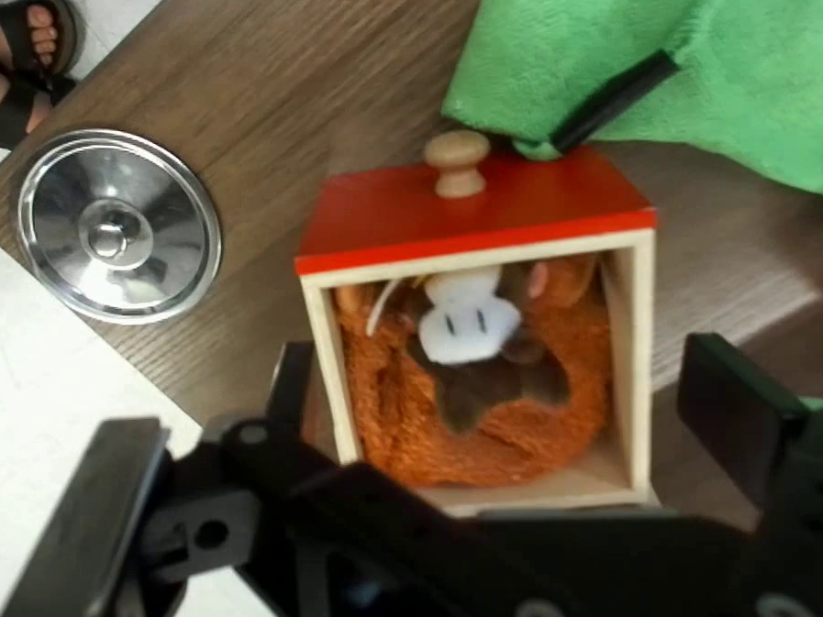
- Rotate this image 180 degrees: would the round wooden knob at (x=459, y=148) then appear lower than the rust-brown plush?
= yes
- Between the round wooden knob and the steel lid, which has the larger pixel column number, counting from the image's left edge: the round wooden knob or the steel lid?
= the round wooden knob
- A person facing the same way as the camera: which side of the rust-brown plush is the steel lid on for them, left or right?
= left
- If a marble started at the green towel at (x=810, y=42) and rolled straight toward the left edge of the photo, would it cross the photo's centre line?
= yes
- Would taping a card over the right half of the image leave the green towel at (x=810, y=42) mostly uncovered?
= no
